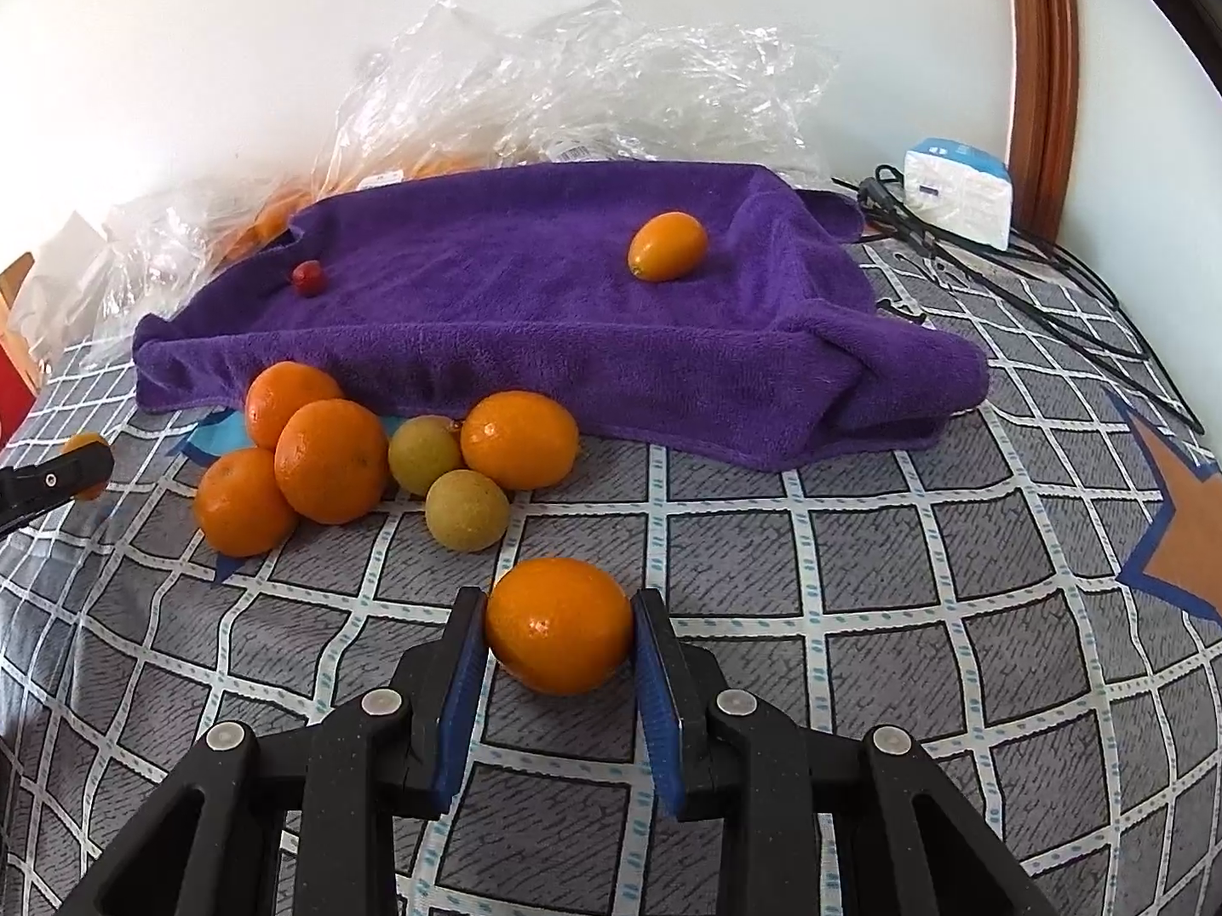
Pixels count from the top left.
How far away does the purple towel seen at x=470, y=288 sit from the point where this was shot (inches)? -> 10.1
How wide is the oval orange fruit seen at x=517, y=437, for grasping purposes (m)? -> 0.036
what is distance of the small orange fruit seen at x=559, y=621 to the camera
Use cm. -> 10.0
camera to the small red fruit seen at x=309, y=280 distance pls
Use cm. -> 28.1
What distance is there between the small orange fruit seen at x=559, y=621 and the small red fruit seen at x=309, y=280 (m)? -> 0.278
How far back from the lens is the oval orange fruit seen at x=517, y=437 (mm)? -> 153
